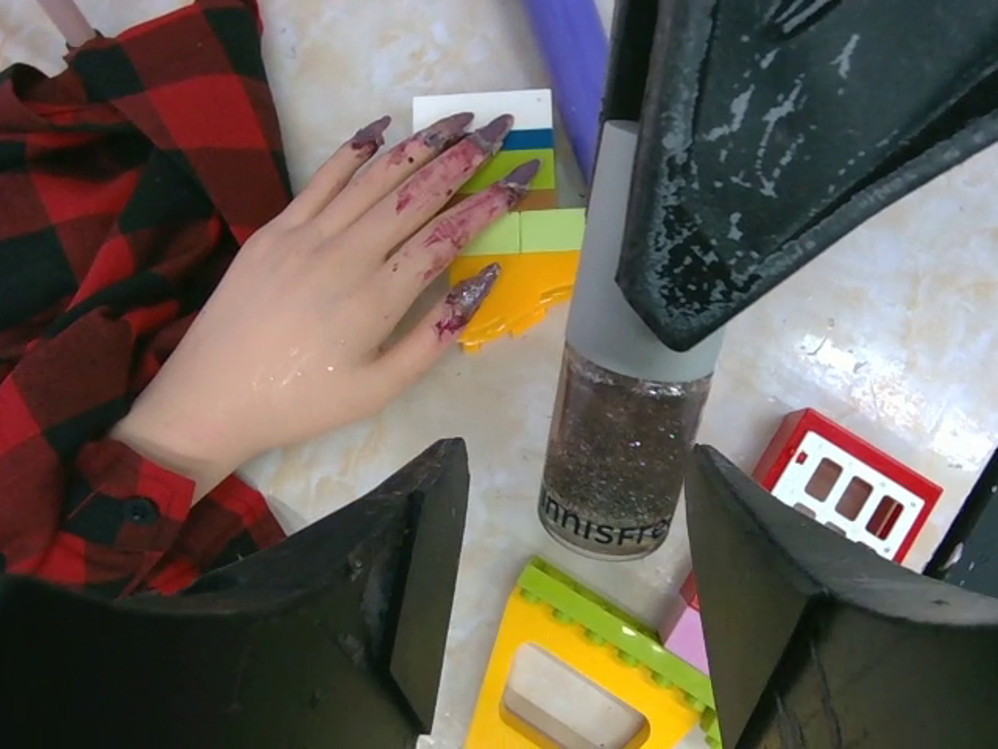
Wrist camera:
Between the claim that the red-and-black plaid sleeve at <99, 183> is further left than the purple cylinder at <566, 30> and the claim that the purple cylinder at <566, 30> is further left than the red-and-black plaid sleeve at <99, 183>, which is correct, the first claim or the second claim?
The first claim.
With col = 1 - int(2 * x / width), which index would the red-and-black plaid sleeve at <99, 183> get, column 0 or column 1?
Column 1.
